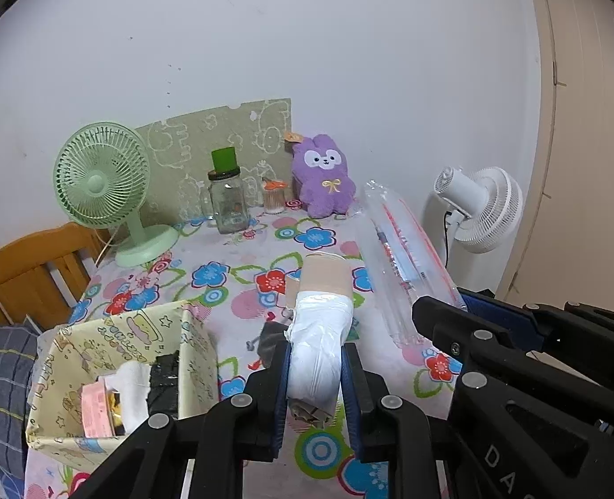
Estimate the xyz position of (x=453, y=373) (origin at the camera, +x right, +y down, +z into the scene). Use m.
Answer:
(0.172, 0.141, 0.263)

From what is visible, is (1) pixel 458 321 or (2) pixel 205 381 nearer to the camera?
(1) pixel 458 321

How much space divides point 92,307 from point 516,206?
1.052 meters

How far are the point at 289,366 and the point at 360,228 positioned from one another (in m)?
0.098

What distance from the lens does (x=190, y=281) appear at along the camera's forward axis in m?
0.456

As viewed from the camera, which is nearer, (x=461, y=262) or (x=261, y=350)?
(x=261, y=350)

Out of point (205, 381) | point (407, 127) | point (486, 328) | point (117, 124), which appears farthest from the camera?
point (407, 127)

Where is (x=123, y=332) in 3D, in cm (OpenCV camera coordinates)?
(-20.9, 8.8, 24.7)

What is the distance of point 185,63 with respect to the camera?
50.0 centimetres

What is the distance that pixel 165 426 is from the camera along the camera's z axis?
5.7cm

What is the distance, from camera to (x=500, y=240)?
63.4 cm

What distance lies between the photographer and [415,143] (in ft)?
2.488

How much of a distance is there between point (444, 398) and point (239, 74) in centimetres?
74.2

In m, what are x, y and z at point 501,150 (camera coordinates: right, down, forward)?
(0.768, -0.421, 0.837)

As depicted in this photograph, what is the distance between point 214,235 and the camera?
0.603m

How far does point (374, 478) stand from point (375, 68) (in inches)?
33.14

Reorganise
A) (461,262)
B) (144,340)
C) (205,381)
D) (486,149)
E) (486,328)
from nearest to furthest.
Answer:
(486,328), (205,381), (144,340), (486,149), (461,262)

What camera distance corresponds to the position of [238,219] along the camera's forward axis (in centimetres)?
59.3

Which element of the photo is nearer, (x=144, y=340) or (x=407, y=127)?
(x=144, y=340)

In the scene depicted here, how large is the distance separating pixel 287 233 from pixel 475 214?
0.563m

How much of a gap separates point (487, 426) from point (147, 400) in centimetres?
26.9

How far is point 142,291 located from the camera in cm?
44.1

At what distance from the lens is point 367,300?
0.384m
